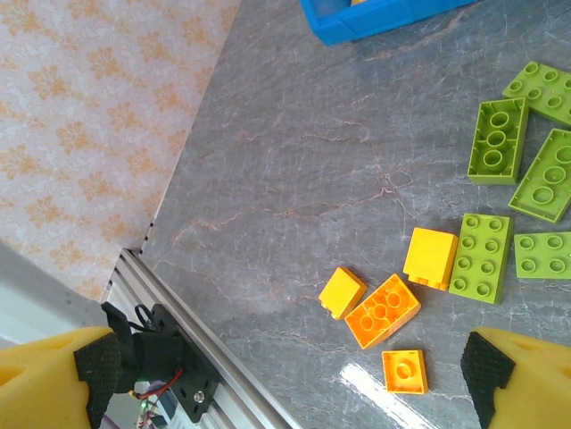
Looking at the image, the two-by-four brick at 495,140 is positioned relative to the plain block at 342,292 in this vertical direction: up.
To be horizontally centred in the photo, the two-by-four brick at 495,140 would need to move left.
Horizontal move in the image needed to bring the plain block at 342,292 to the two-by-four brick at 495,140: right.
